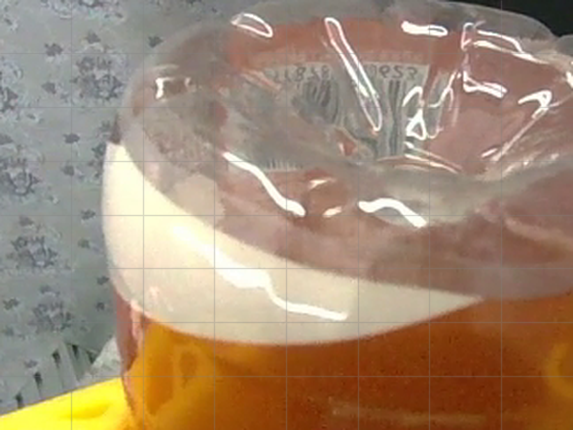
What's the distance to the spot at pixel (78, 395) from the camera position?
8.9 cm
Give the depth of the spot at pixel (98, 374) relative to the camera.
72.2 cm
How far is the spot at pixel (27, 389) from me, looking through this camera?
78.7 cm
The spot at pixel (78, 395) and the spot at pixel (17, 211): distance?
62.0 cm
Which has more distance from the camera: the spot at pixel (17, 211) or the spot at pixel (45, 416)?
the spot at pixel (17, 211)
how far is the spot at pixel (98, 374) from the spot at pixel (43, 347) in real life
8.6 cm
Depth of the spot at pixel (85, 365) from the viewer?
76.5 cm
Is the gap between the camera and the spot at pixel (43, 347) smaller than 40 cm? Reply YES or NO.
NO
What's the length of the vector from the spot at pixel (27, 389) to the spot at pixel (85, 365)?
7.4 cm
